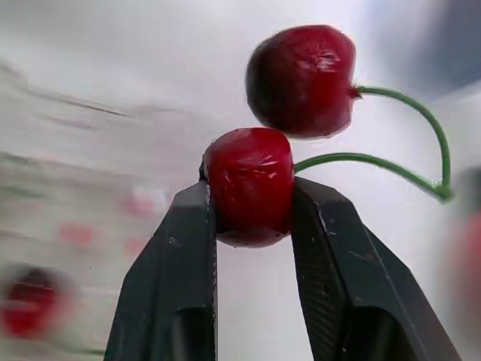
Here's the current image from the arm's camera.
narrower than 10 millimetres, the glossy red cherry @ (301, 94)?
no
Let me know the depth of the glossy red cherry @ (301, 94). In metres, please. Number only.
0.090
